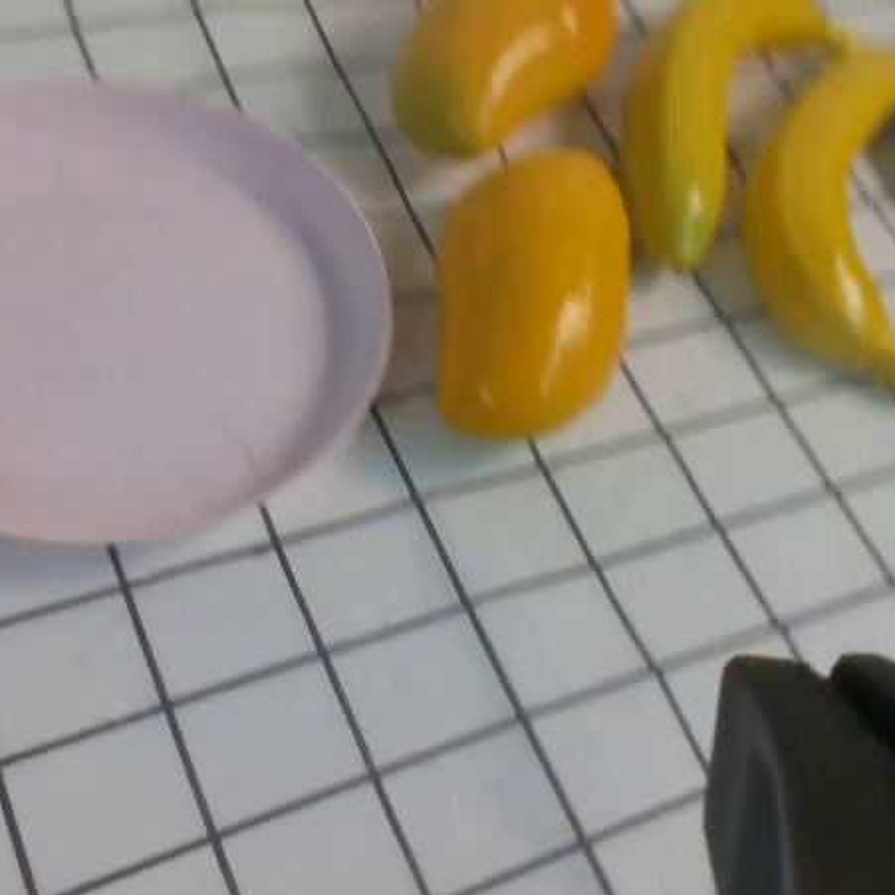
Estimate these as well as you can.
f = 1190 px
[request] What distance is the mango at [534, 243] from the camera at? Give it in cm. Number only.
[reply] 37.3
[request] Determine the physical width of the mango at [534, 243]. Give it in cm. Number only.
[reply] 5.9
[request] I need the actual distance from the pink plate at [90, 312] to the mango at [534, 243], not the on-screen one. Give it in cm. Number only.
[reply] 14.4
